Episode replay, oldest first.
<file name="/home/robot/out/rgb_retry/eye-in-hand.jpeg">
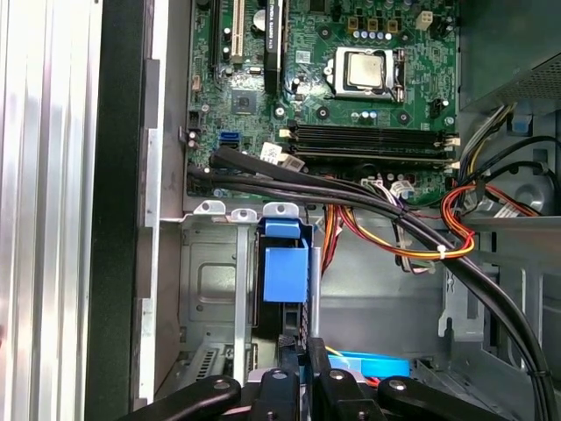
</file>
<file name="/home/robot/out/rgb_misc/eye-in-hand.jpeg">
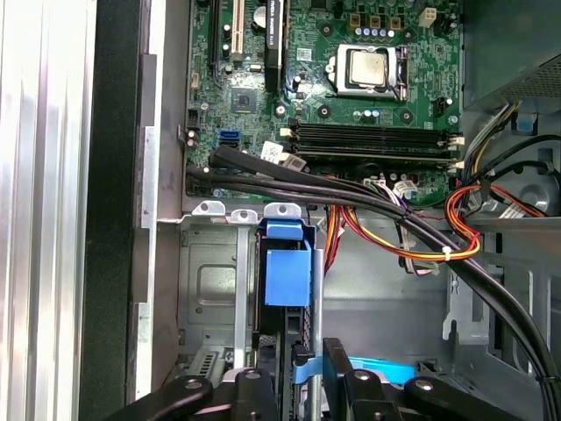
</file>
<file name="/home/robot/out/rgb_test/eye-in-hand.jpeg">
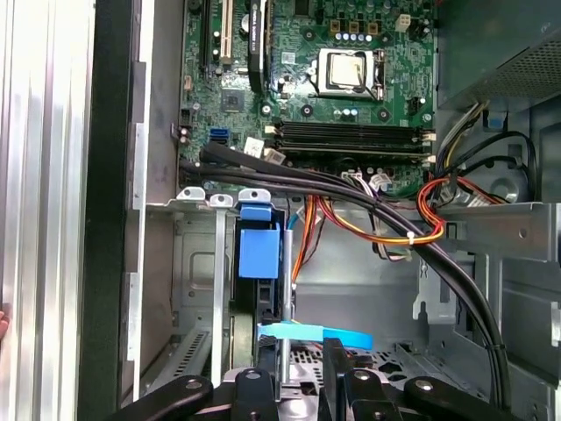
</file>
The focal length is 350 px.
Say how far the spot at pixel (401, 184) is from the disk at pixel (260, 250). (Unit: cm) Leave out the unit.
20.4

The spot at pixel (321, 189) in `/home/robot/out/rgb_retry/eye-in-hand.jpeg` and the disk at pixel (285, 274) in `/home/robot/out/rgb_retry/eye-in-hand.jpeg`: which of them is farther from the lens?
spot at pixel (321, 189) in `/home/robot/out/rgb_retry/eye-in-hand.jpeg`

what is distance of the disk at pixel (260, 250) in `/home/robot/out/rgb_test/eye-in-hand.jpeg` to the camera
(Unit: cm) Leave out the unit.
18.8

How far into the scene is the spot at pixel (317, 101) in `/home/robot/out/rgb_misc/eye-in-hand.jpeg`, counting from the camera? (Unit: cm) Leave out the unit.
30.9

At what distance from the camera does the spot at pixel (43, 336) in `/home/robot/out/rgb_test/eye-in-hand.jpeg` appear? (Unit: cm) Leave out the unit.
33.5

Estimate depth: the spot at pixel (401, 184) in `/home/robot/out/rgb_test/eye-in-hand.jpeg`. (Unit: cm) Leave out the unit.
33.8

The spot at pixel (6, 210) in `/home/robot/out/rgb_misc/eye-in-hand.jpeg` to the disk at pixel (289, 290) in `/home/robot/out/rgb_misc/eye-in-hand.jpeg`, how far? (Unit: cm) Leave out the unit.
29.3

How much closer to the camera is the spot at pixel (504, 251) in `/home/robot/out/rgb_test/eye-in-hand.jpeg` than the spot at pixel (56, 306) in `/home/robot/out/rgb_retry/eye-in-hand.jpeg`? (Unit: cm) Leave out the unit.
8.1

